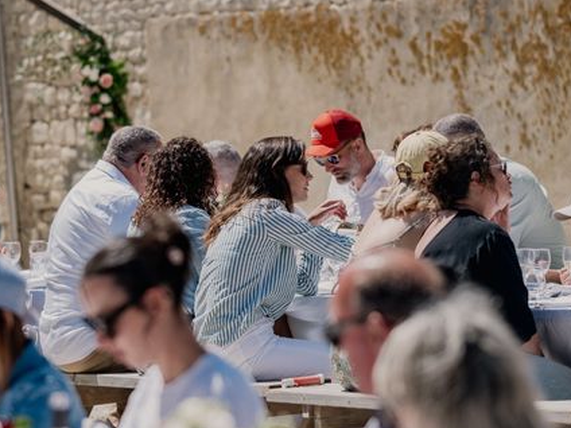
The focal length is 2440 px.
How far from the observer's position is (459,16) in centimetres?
1765

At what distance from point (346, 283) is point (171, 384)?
0.60m

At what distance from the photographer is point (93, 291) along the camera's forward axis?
551 centimetres

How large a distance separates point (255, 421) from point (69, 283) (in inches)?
211

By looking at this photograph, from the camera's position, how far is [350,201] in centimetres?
1276

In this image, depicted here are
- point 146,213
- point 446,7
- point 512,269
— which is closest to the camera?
point 512,269

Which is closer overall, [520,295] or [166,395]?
[166,395]

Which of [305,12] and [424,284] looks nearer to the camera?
[424,284]

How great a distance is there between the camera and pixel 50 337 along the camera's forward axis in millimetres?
10852

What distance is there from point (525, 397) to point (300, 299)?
6.07m

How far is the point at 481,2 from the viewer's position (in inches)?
686

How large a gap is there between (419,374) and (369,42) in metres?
14.6

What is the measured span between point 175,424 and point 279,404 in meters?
5.75

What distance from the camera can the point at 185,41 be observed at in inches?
824

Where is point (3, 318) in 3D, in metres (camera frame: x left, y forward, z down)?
(0.69, 6.00, 0.26)

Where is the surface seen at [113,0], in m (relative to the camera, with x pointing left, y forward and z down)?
(1.54, 21.82, -1.92)

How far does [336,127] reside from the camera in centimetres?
1229

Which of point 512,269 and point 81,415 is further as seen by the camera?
point 512,269

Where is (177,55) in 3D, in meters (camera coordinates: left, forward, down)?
(0.94, 21.03, -1.37)

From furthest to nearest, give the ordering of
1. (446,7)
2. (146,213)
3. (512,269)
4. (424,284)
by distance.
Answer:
(446,7)
(146,213)
(512,269)
(424,284)

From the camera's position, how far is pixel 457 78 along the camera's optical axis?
57.9 ft

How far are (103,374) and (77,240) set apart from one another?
0.61m

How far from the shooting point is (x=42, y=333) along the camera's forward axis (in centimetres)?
1094
